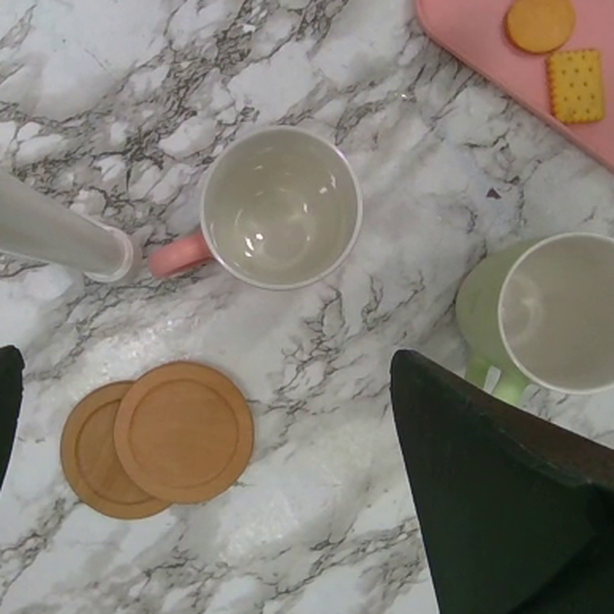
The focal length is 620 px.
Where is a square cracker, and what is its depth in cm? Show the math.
Location: (573, 72)
Edges: (573, 52), (578, 123)
Apparent span = √((578 − 573)² + (123 − 52)²) = 71 px
True span ≈ 4.7 cm
Distance from the camera = focal length × true span / apparent span = 620 × 4.7 / 71 = 41.0 cm
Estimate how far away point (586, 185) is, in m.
0.406
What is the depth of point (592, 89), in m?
0.397
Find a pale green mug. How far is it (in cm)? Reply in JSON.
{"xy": [560, 310], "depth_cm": 37.9}
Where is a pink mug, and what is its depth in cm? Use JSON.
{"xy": [279, 195], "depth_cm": 39.6}
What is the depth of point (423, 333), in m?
0.408
